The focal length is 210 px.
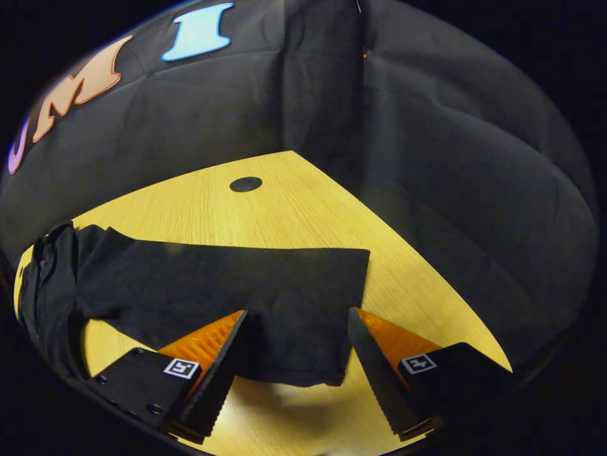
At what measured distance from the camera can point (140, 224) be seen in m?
0.236

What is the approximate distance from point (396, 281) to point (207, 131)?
480 mm

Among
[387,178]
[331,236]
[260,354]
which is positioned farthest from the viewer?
[387,178]

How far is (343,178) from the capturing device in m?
0.693

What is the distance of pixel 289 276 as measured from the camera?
0.177 meters

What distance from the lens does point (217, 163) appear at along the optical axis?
1.445ft

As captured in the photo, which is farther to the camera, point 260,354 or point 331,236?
point 331,236

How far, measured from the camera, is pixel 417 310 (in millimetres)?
146

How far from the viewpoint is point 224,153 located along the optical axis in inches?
17.21

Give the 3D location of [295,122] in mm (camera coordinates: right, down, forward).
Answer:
(-16, -308, 475)

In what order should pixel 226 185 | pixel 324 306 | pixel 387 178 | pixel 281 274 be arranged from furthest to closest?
1. pixel 387 178
2. pixel 226 185
3. pixel 281 274
4. pixel 324 306

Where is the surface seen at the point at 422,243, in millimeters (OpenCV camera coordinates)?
(389, 47, 605)

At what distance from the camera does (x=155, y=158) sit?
36.7cm

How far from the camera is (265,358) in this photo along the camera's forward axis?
0.116m

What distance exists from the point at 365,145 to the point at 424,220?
34.1 centimetres

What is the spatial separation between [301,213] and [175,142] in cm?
36.8

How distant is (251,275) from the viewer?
0.176m

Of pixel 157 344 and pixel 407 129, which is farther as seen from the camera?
pixel 407 129

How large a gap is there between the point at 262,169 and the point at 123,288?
31.4cm

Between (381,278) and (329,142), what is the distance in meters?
0.516

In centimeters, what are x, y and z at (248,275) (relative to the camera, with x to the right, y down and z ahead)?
(-4.8, 4.7, 17.7)

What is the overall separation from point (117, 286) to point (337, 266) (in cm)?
23.6
